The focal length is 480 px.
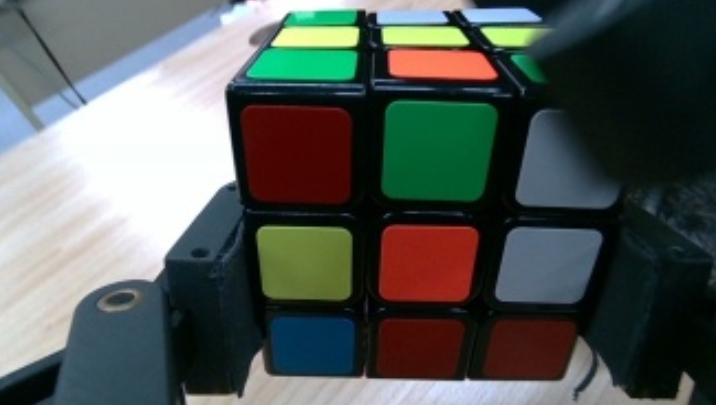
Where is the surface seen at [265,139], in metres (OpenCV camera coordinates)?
(-0.014, -0.009, 0.072)

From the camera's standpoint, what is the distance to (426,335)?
89 millimetres

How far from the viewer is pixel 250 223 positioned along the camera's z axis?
8.0 cm

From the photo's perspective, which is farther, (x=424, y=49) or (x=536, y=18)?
(x=536, y=18)

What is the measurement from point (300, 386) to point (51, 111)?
162.2cm

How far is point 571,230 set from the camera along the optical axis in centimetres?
7.7

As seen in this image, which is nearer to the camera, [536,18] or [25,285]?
[536,18]

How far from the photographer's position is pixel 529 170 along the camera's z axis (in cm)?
7.2

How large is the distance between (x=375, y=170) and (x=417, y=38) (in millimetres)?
28

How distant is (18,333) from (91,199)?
0.101m

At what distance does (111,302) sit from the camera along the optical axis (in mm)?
72

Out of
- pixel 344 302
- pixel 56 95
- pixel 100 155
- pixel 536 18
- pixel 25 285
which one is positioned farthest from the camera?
pixel 56 95

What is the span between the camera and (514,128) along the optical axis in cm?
6.9

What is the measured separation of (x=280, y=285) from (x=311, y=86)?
3.6 centimetres

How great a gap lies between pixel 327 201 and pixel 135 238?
23.4 centimetres

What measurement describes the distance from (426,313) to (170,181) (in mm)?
261

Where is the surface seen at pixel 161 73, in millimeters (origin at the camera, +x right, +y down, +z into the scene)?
(-181, -119, 442)

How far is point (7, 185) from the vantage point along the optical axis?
1.182 feet

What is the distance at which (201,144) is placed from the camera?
333mm

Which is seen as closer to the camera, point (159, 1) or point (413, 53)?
point (413, 53)

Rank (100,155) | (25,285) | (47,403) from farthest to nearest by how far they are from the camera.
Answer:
(100,155) > (25,285) > (47,403)

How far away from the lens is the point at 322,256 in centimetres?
8.2

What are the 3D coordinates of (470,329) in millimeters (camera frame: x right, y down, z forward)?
(21, 23, 87)
